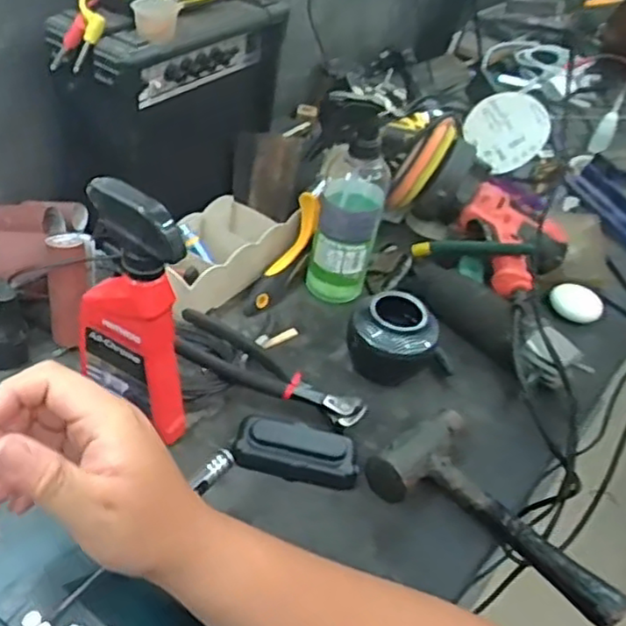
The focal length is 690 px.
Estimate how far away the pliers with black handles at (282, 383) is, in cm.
65.6
